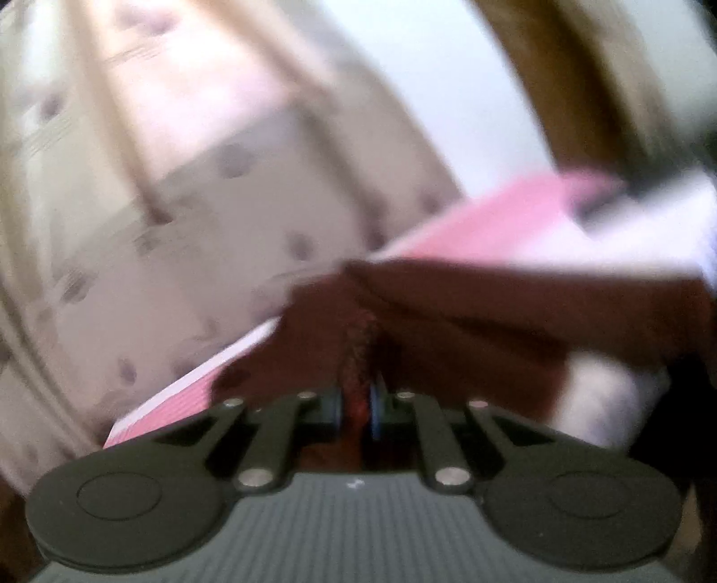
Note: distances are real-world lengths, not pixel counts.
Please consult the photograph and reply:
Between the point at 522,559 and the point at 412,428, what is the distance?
0.05 meters

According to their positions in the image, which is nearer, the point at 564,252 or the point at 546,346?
the point at 546,346

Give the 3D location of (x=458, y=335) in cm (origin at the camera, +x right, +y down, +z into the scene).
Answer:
(8.8, 3.2, 28.0)

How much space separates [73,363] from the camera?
0.56 meters

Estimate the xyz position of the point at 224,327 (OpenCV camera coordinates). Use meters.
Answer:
(-0.288, 0.063, 0.690)

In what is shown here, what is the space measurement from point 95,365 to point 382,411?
81.2 cm

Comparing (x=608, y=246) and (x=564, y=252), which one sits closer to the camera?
(x=608, y=246)

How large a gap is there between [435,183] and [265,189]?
0.40 m

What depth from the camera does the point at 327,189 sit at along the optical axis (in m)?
0.70

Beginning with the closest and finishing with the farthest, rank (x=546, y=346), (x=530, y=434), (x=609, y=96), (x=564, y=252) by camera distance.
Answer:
(x=530, y=434) → (x=546, y=346) → (x=564, y=252) → (x=609, y=96)

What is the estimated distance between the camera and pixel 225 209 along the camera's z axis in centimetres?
64.3

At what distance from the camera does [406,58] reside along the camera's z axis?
66.4cm

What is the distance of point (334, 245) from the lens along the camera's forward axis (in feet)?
2.42

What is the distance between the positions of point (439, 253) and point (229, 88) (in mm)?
561

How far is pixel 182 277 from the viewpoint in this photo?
0.64 m

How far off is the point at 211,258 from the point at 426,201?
50.4 cm

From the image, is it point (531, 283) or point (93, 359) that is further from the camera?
point (93, 359)

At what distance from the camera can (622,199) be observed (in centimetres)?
36.9

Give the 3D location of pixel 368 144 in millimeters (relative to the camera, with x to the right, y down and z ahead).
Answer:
(26, -339, 685)

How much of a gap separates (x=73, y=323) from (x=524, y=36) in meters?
1.50

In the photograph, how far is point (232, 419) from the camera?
8.0 cm

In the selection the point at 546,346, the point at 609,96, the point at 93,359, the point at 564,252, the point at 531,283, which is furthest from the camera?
the point at 609,96

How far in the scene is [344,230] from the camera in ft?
2.42
